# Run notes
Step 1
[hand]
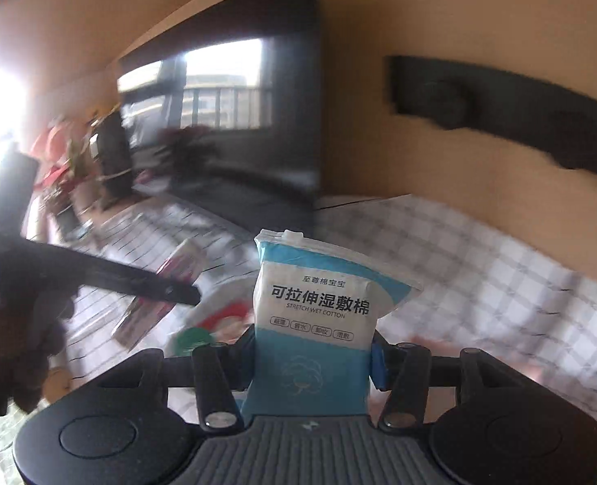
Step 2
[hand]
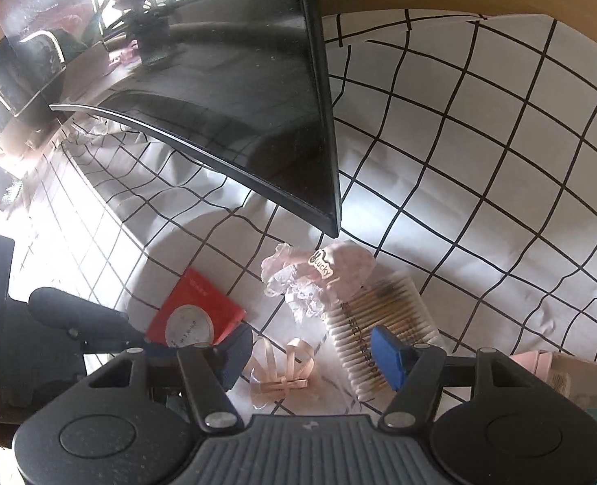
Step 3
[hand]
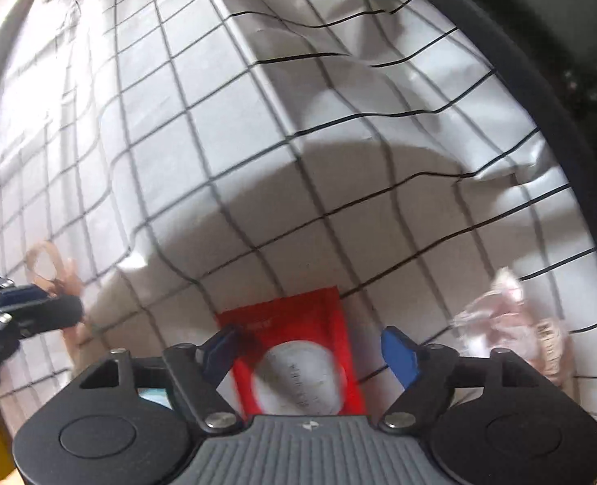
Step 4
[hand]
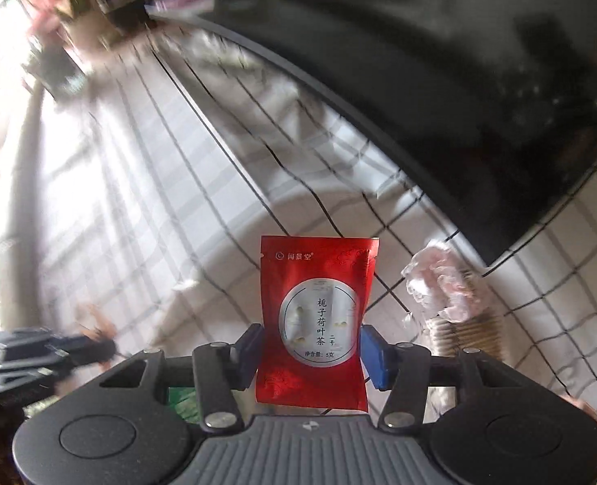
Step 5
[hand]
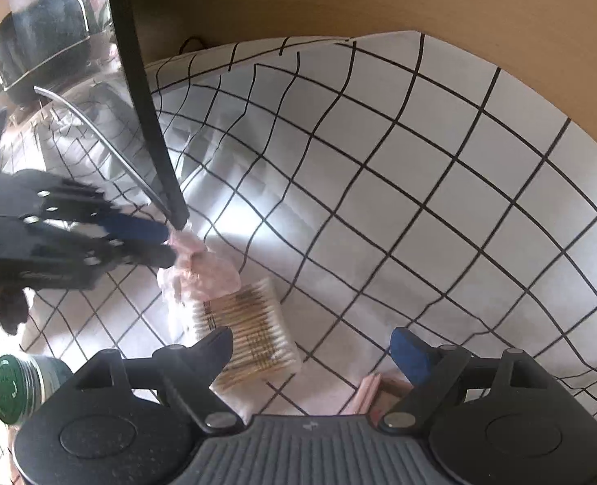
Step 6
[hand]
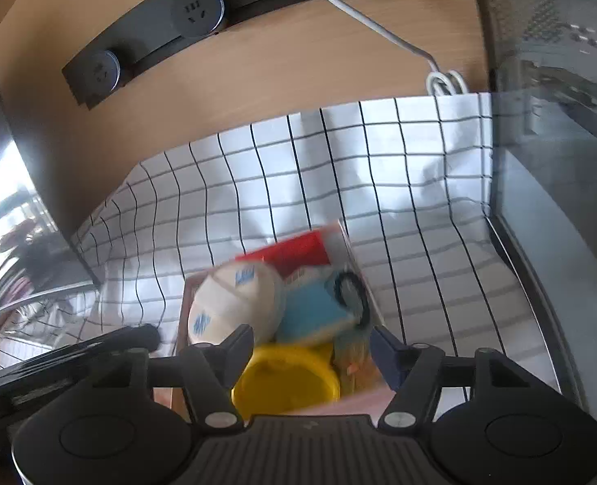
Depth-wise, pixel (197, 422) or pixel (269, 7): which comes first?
Pixel (197, 422).
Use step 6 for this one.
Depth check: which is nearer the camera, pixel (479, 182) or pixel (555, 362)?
Pixel (555, 362).
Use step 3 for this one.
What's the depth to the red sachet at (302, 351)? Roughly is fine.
15 centimeters.
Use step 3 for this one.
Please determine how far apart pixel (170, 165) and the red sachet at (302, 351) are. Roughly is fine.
12 centimeters.
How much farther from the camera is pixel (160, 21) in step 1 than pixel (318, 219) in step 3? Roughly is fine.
50 centimeters.
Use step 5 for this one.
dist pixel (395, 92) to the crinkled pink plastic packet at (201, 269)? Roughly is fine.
19 centimeters.
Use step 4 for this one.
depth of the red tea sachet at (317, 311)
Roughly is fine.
13 centimeters.
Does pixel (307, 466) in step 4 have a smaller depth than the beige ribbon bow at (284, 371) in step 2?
Yes.
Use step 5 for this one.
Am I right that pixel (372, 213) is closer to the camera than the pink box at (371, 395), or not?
No.
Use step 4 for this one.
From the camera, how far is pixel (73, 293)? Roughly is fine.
34 centimeters.
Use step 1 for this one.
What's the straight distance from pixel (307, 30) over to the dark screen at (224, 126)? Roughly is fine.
22 centimeters.
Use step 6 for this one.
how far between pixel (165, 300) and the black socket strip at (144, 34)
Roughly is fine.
37 centimeters.
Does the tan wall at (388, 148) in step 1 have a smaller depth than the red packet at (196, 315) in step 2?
No.
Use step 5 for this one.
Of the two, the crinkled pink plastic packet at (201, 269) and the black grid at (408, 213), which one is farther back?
The crinkled pink plastic packet.
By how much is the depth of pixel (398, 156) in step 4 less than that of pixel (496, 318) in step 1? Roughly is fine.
15 centimeters.
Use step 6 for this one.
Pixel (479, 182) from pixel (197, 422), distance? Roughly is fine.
36 centimeters.
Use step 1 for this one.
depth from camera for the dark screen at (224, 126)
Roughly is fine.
46 centimeters.
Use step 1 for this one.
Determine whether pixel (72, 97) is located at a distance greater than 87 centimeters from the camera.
Yes.
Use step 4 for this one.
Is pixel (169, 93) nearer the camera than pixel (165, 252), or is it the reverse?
Pixel (165, 252).
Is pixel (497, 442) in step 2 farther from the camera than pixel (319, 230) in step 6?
No.
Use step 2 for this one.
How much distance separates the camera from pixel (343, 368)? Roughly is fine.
21 centimeters.
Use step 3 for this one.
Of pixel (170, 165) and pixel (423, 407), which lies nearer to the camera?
Pixel (423, 407).
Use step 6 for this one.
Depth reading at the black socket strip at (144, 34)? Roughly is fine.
26 centimeters.
